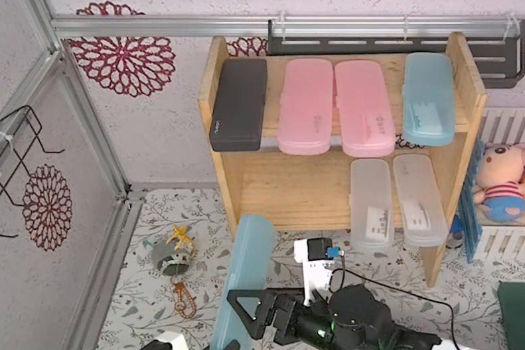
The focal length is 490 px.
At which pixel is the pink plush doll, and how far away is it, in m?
(504, 169), 1.064 m
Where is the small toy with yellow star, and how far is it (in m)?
(176, 256), 1.027 m
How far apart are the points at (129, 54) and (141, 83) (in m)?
0.068
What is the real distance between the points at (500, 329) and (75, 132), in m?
1.002
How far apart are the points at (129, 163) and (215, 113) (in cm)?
63.6
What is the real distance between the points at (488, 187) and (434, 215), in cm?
27.2
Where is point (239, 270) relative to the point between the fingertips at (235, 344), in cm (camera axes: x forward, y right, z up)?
-0.3, 0.6, 10.5
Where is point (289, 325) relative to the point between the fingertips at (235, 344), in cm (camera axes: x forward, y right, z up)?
-6.0, 8.3, 3.8
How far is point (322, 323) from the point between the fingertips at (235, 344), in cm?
14.5
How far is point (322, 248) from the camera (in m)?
0.660
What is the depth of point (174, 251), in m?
1.026
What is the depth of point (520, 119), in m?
1.123
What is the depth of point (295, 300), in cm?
63.2
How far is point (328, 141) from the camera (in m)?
0.682
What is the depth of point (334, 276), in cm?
67.0
